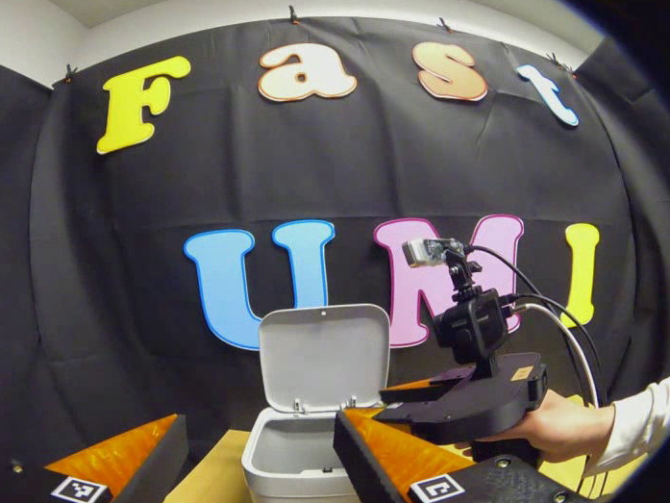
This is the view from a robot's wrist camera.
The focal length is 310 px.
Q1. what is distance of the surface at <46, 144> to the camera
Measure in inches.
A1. 21.1 inches

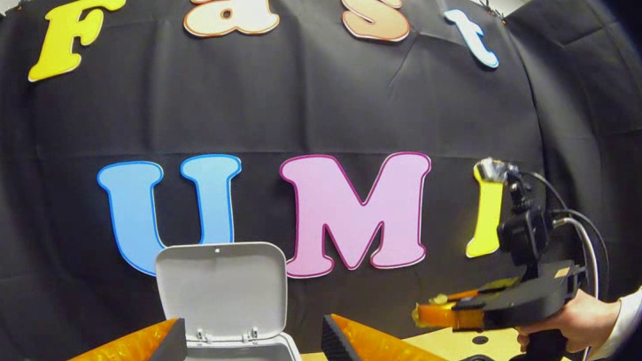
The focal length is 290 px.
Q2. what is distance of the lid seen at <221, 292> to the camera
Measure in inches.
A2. 14.8 inches

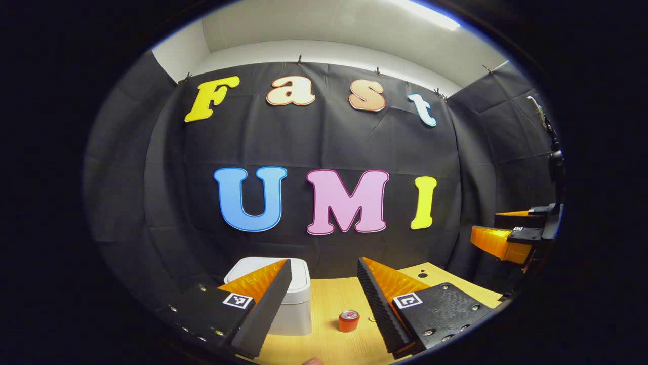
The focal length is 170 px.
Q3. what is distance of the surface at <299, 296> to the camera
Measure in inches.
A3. 11.8 inches

